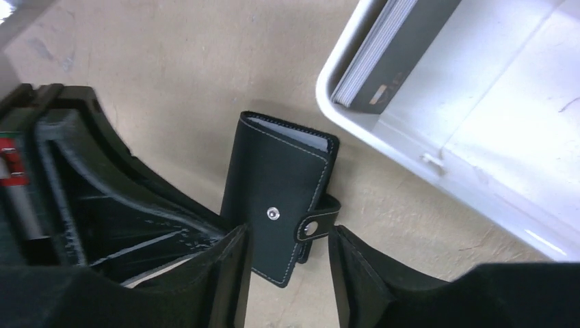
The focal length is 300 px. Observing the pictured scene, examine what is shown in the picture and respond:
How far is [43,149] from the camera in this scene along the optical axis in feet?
0.373

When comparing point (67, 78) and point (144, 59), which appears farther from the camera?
point (67, 78)

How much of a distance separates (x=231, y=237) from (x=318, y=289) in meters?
0.134

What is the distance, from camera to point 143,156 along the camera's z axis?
0.899 feet

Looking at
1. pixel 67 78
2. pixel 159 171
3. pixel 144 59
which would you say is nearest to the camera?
pixel 144 59

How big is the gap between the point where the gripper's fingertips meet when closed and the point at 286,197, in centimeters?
4.8

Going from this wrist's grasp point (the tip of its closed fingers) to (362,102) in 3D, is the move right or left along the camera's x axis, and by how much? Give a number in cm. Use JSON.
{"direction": "right", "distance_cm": 3.6}

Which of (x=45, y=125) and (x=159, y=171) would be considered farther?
(x=159, y=171)

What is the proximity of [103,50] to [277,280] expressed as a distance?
0.250 m

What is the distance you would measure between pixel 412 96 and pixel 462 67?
0.029 meters

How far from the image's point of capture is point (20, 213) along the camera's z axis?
4.61 inches

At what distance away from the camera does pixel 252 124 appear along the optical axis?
0.196 metres

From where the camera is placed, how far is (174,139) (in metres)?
0.255

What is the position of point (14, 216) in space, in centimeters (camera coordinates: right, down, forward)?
(-11.2, 2.0, 11.7)

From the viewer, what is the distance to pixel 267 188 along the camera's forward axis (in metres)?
0.197

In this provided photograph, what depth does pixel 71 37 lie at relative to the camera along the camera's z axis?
0.905ft

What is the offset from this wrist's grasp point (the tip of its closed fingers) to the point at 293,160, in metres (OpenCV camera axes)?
(0.001, -0.040, 0.041)

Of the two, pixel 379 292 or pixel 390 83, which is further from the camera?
pixel 390 83

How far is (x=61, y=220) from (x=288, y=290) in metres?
0.171

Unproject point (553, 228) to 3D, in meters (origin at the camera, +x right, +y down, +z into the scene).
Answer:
(0.141, 0.034, 0.160)

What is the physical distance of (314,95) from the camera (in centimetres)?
19.9

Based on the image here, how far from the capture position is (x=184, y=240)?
181mm

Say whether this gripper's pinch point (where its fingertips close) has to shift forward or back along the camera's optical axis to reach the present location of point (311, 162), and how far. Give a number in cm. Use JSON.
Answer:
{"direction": "forward", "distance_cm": 3.6}

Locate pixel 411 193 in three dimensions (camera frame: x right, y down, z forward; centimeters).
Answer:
(7.4, 1.6, 18.9)

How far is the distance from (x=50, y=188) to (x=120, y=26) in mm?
189

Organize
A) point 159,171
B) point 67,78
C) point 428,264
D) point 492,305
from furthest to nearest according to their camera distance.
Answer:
1. point 67,78
2. point 159,171
3. point 428,264
4. point 492,305

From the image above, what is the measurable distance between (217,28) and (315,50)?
7.8cm
